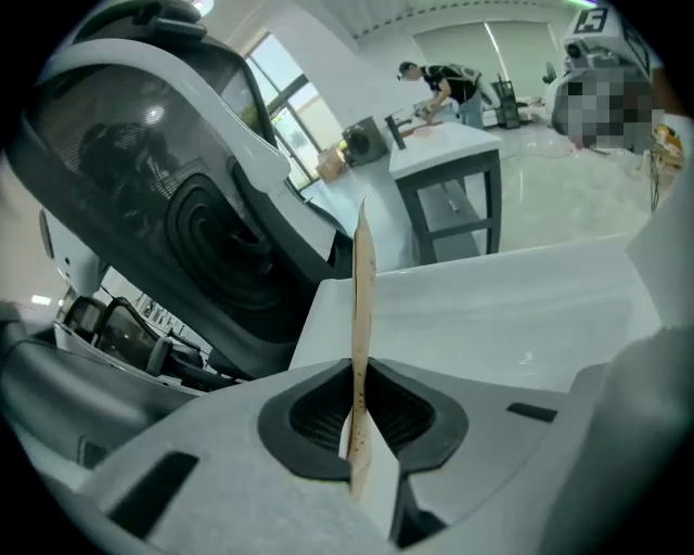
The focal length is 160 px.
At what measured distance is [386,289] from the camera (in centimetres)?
20.7

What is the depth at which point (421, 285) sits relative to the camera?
18.9 cm

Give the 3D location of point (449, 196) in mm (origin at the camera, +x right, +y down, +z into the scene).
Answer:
(553, -460, 789)

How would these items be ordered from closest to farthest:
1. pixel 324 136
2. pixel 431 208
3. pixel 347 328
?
1. pixel 347 328
2. pixel 431 208
3. pixel 324 136

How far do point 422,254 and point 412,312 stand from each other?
27.56 inches

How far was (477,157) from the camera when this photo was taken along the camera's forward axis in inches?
15.65

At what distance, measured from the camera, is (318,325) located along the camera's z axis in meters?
0.218

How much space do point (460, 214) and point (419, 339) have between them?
799 mm

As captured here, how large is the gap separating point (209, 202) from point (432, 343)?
0.348 meters

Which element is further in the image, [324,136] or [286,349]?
[324,136]

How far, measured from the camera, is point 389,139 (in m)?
2.836

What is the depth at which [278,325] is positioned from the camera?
0.272 meters

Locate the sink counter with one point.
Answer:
(521, 315)

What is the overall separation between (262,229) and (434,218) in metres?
0.800

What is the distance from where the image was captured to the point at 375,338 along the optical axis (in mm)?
183

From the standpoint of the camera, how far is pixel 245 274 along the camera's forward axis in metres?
0.246

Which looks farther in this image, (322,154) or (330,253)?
(322,154)

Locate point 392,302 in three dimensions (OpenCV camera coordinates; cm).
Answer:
(5.0, 3.0, 19.6)
